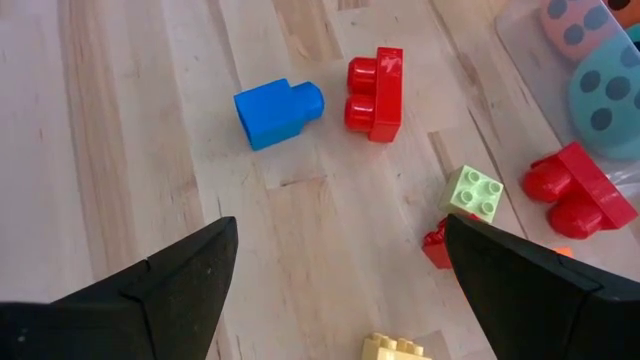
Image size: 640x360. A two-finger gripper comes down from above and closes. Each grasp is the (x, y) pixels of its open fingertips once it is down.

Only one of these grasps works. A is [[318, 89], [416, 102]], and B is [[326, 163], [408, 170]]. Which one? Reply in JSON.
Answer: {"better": "A", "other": "misses"}

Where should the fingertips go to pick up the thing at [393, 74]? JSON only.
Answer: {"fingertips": [[328, 97], [405, 104]]}

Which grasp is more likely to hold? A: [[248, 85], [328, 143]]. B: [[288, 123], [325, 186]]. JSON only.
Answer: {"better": "A", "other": "finger_hits_object"}

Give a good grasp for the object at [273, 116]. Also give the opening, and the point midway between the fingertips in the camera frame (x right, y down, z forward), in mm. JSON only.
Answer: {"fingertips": [[255, 76], [311, 160]], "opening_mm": 79, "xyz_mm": [-27, -44, 239]}

